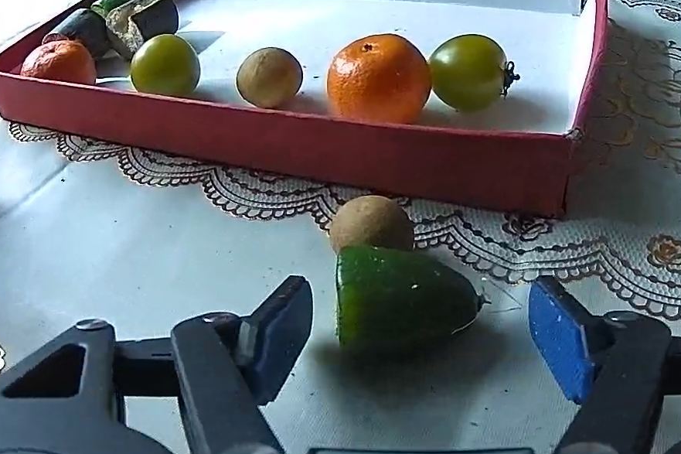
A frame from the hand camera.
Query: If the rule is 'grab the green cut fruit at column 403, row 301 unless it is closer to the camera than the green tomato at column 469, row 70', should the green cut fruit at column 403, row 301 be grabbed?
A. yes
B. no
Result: B
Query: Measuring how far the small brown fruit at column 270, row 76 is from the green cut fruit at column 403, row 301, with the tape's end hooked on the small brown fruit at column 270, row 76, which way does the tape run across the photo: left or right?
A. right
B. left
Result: A
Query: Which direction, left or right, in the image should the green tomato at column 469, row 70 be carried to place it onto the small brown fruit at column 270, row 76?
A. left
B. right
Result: A
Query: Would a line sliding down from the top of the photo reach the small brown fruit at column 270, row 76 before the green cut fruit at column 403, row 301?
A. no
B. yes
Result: B
